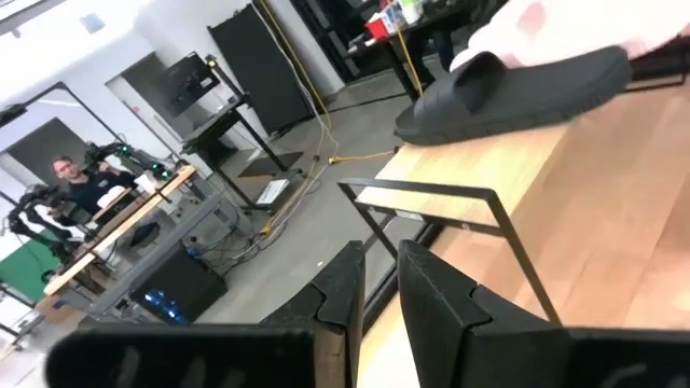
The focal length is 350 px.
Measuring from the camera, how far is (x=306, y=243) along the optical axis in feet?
8.343

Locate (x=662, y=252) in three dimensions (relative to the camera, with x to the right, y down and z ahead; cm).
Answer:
(29.4, 5.1, 32.2)

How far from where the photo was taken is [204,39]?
4.200 m

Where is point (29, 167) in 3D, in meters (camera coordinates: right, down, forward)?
(-2.671, -0.252, 2.897)

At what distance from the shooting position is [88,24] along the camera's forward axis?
3407 mm

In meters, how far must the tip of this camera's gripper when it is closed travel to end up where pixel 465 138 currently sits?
0.303

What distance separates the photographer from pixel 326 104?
531.3cm

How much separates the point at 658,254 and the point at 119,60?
444.3 cm

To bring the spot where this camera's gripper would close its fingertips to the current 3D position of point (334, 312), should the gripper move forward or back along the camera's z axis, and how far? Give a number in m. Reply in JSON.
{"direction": "back", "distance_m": 0.047}

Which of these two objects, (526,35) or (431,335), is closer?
(431,335)

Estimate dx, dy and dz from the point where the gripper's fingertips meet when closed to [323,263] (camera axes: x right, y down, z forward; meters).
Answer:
(-0.163, 0.402, 2.121)

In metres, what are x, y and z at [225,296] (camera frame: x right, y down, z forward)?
(-0.923, 0.751, 2.628)

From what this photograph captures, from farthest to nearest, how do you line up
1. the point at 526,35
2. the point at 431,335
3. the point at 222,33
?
the point at 222,33 → the point at 526,35 → the point at 431,335

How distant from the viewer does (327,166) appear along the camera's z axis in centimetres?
343.9

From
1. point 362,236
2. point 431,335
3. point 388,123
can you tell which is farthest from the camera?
point 388,123

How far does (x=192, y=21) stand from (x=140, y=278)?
124.71 inches

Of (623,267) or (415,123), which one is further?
(415,123)

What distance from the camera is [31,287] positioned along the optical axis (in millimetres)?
2760

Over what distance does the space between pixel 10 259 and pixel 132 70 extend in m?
2.084

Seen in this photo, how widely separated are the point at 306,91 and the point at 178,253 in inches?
114.60

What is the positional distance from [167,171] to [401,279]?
128.10 inches

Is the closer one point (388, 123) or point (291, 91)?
point (388, 123)

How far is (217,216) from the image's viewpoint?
3.095 m

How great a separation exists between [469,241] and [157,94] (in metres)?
3.185

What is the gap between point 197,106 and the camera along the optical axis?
10.653ft

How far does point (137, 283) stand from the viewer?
8.026ft

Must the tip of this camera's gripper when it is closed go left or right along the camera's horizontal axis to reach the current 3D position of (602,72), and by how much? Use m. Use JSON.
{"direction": "right", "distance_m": 0.196}
